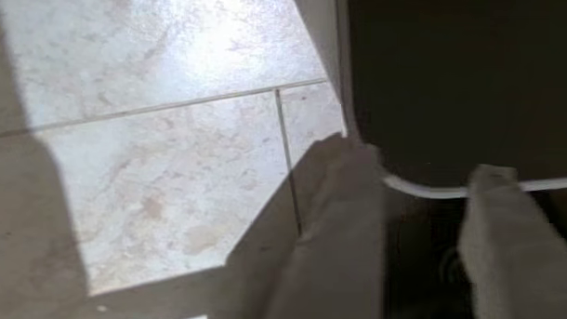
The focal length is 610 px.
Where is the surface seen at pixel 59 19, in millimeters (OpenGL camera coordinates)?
(-137, 86, -403)

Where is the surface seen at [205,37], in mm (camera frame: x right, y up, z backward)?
(-51, 81, -422)

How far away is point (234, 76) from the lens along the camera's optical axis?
0.438 metres

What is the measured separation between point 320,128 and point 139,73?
0.133 metres

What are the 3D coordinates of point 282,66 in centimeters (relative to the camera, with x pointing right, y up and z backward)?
(-0.1, 6.6, -44.0)

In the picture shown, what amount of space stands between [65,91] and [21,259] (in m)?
0.136

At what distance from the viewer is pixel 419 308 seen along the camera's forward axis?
1.114 feet

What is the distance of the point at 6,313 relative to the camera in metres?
0.486

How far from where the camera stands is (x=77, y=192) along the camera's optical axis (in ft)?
1.490

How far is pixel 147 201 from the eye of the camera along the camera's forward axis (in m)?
0.466

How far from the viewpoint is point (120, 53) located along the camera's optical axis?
0.417 meters

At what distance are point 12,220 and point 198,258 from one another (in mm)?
134

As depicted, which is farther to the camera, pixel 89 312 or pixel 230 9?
pixel 89 312

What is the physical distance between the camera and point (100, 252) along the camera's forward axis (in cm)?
47.8

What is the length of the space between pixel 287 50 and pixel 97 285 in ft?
0.779

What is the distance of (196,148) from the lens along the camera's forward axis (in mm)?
454

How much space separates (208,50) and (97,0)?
7.3 centimetres

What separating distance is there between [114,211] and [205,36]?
0.148m

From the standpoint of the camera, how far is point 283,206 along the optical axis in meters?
0.488
